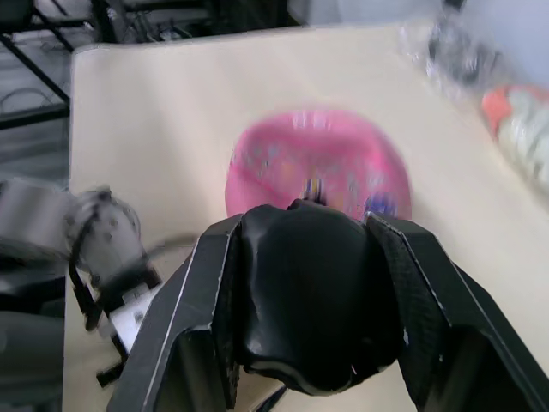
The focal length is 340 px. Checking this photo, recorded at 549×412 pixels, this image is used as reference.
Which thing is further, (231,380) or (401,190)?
(401,190)

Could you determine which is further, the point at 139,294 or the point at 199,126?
the point at 199,126

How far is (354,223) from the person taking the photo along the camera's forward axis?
0.284 feet

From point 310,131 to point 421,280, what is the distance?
0.877ft

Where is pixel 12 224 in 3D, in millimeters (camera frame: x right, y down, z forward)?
(-205, 16, 261)

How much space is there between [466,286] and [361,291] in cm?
2.0

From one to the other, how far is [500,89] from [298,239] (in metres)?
0.636

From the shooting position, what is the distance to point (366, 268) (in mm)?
76

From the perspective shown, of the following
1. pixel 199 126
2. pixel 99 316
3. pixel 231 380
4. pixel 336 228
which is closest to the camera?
pixel 231 380

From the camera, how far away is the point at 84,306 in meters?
0.274

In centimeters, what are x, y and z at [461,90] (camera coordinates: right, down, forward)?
(33.8, -20.3, 58.8)

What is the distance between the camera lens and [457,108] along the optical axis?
0.589 m

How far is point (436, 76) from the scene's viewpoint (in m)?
0.616

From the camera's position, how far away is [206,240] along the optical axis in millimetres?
74

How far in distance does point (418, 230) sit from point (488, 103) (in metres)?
0.601

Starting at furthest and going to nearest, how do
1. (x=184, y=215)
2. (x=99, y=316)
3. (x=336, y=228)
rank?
(x=184, y=215) → (x=99, y=316) → (x=336, y=228)

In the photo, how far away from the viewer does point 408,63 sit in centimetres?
68.2

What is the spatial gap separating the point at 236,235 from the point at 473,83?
0.664 metres

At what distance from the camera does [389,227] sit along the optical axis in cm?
7.9

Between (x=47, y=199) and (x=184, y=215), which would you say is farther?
(x=184, y=215)

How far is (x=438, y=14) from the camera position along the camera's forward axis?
0.667m

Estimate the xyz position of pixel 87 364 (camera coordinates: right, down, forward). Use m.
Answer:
(-0.168, 0.146, 0.302)

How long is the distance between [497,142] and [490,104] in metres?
0.070
